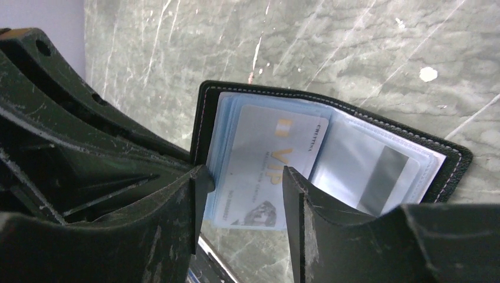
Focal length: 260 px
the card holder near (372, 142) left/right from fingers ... 6.9 centimeters to the right.
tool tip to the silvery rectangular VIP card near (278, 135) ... 2.9 centimeters.
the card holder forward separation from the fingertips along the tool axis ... 0.6 centimeters.
